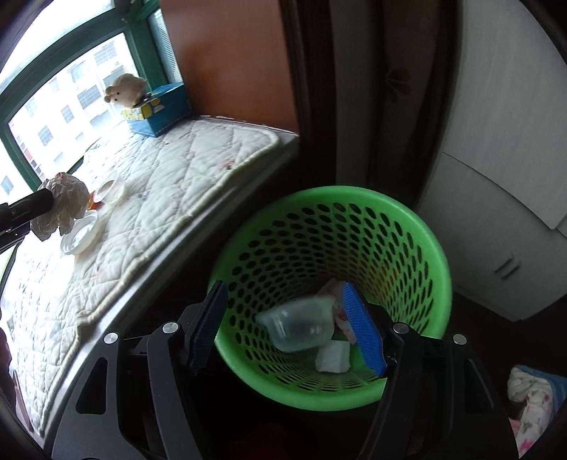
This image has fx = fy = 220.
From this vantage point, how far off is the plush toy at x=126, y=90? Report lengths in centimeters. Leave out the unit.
31.2
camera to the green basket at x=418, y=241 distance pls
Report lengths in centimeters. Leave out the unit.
22.5
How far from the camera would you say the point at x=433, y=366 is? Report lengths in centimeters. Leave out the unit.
5.2
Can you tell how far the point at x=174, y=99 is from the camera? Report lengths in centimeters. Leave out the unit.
38.4
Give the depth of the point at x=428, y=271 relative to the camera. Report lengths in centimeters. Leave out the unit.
21.0
